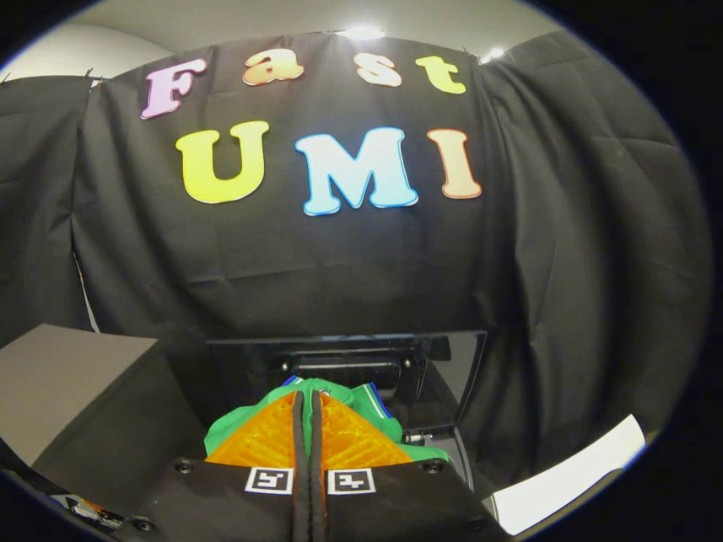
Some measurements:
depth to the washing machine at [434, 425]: 36 centimetres.
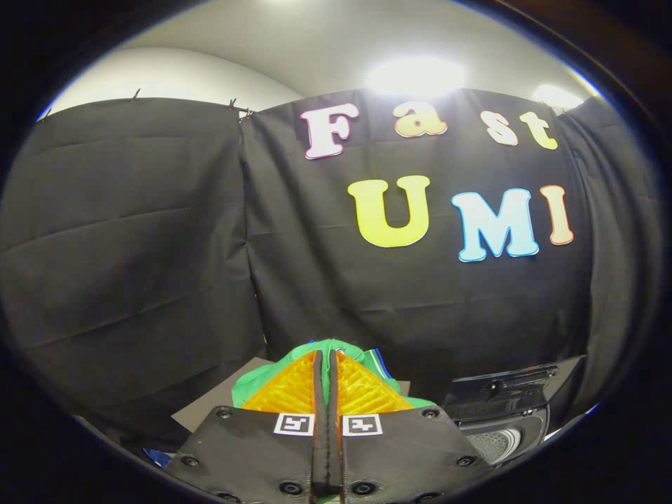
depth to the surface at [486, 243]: 77 centimetres.
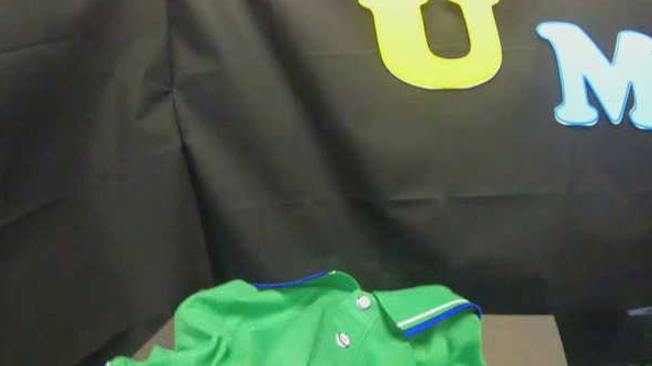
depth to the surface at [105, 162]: 64 centimetres.
